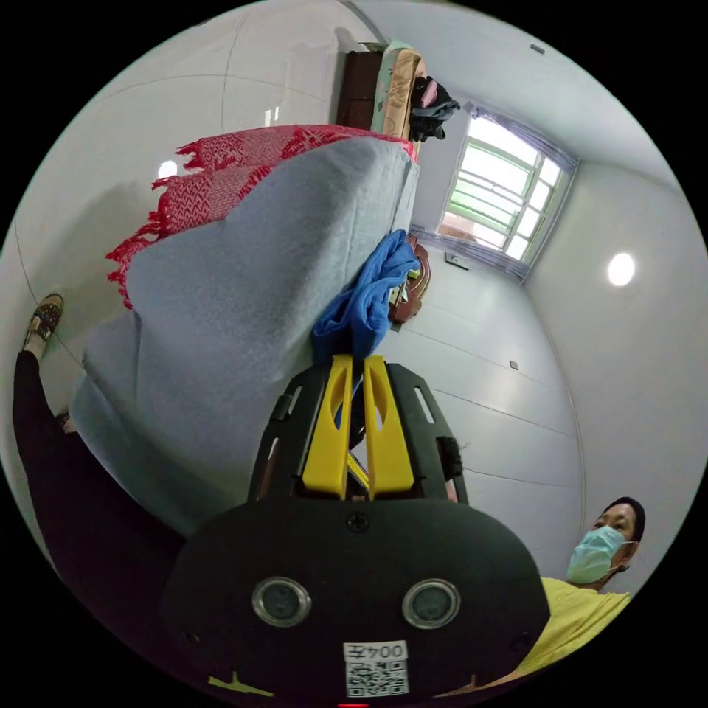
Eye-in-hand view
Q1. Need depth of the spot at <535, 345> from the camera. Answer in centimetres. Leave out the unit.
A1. 235.2

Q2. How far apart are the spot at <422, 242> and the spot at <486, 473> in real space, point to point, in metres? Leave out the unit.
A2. 3.890

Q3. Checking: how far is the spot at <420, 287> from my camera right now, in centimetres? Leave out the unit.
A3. 250.0

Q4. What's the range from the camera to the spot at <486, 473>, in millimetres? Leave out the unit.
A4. 1357

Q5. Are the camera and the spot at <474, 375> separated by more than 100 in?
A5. No.

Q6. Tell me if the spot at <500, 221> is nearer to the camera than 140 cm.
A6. No.

